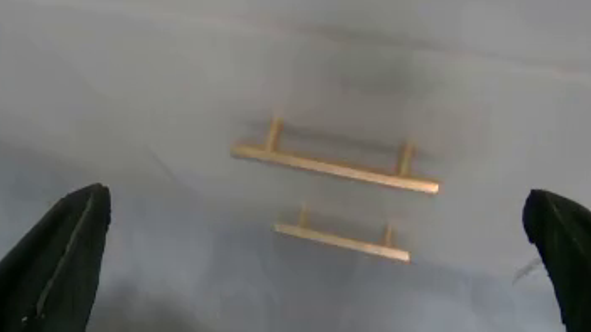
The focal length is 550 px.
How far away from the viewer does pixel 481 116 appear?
327 millimetres

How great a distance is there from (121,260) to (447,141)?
1.963ft

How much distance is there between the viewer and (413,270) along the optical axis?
768 mm

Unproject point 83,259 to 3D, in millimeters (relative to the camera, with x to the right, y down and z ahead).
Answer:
(-48, 21, 121)

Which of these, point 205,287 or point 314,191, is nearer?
point 314,191

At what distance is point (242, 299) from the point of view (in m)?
0.780

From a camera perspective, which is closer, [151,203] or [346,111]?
[346,111]

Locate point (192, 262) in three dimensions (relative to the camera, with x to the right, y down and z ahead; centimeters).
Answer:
(-15.4, 14.4, 80.4)

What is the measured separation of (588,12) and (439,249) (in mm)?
425

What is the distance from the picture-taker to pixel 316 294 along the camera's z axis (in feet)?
2.529

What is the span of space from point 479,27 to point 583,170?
15.6 centimetres

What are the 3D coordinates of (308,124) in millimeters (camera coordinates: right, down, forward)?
(8, -29, 401)

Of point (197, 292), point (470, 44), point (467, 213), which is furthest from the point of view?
point (197, 292)

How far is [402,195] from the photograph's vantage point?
0.484m

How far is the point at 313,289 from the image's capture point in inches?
30.45

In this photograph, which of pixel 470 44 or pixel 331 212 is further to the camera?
pixel 331 212

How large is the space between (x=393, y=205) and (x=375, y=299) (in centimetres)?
29.1

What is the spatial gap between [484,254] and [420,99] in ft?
1.050

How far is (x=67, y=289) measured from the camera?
0.363ft

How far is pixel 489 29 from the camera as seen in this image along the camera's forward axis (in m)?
0.251

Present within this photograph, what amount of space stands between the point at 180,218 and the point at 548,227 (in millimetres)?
729

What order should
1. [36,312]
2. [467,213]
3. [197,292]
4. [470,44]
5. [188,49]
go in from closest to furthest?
[36,312] < [470,44] < [188,49] < [467,213] < [197,292]

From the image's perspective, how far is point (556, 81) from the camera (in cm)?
27.5
